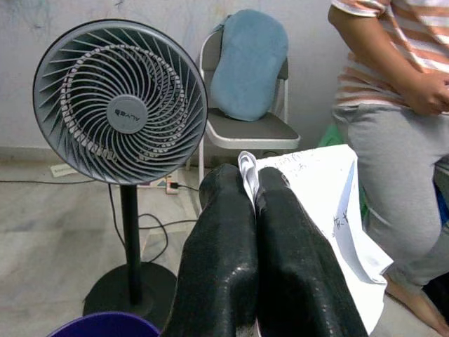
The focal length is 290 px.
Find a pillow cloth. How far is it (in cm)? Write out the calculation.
Position in the image: (255, 43)
Opposite edges: (220, 59), (278, 71)
Span in pixels = √((278 - 220)² + (71 - 59)²) = 59 px
Real span ≈ 25.7 cm
Distance from the camera = focal length × real span / span in pixels = 290 × 25.7 / 59 = 126.3 cm
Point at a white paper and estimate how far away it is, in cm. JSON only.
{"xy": [321, 175], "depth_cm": 12.8}
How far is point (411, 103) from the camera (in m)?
0.693
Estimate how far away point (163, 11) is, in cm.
116.4
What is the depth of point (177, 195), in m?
1.317
